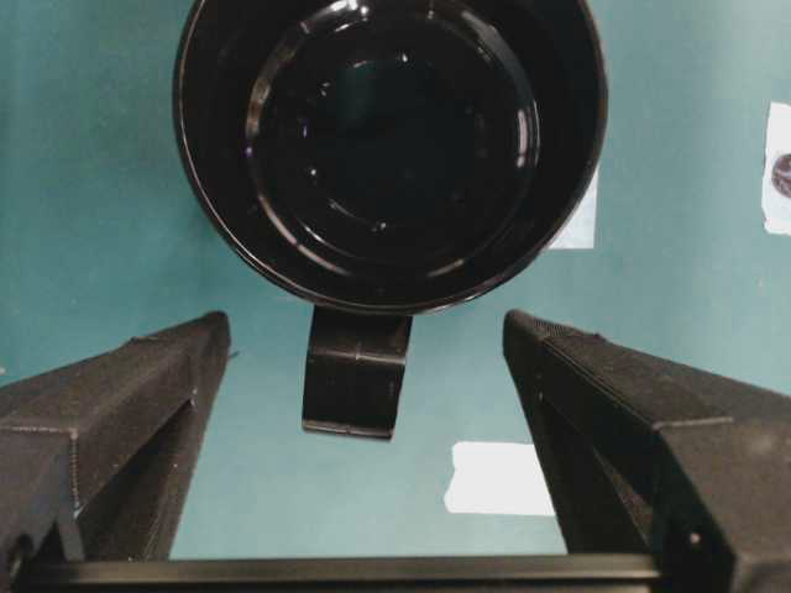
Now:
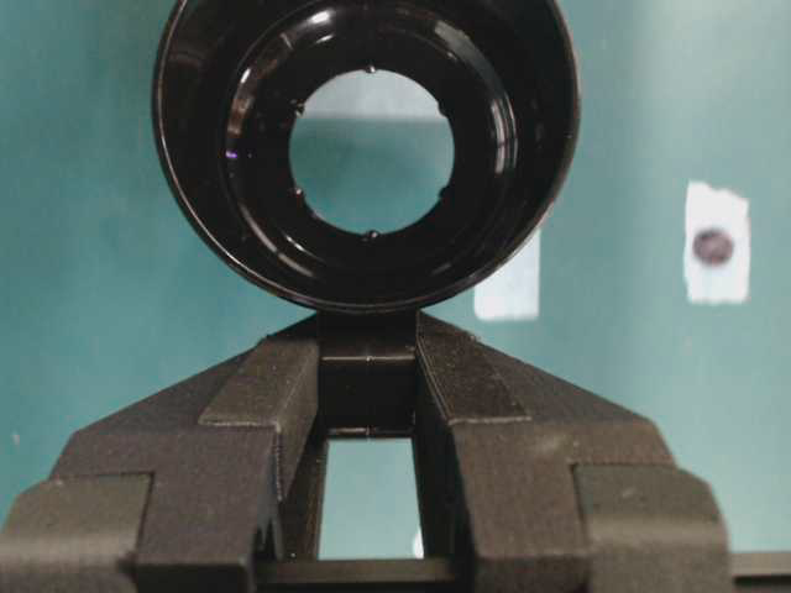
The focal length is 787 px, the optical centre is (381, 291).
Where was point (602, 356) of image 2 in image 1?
[666, 296]
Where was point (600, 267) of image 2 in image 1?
[666, 196]
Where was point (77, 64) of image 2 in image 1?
out of view
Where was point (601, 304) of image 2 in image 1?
[667, 238]
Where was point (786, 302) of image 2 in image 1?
out of view
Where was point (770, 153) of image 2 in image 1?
out of view
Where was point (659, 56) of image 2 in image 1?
out of view
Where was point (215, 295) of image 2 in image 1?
hidden
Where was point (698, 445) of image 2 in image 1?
hidden
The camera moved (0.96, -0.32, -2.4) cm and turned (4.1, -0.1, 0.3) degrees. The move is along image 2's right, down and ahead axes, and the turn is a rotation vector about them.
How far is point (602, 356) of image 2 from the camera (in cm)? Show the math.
Same point in image 1: (666, 296)
Lens distortion: small
With the camera's turn undone = (666, 296) rotated by (-4.1, 0.1, -0.3) degrees = (669, 351)
Parallax in x = 669 - 602 = 67 px
Pixels from centre = 669 - 381 = 288 px
Depth = (focal length * move right - pixels from centre * move ahead) / parallax = (787 * 0.96 - 288 * (-2.4)) / 67 = (755.52 - (-691.2)) / 67 = 1446.72 / 67 = 21.6 cm
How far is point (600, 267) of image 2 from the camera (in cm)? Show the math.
Same point in image 1: (666, 196)
Lens distortion: small
With the camera's turn undone = (666, 196) rotated by (-4.1, 0.1, -0.3) degrees = (665, 251)
Parallax in x = 665 - 600 = 65 px
Pixels from centre = 665 - 381 = 284 px
Depth = (focal length * move right - pixels from centre * move ahead) / parallax = (787 * 0.96 - 284 * (-2.4)) / 65 = (755.52 - (-681.6)) / 65 = 1437.12 / 65 = 22.1 cm
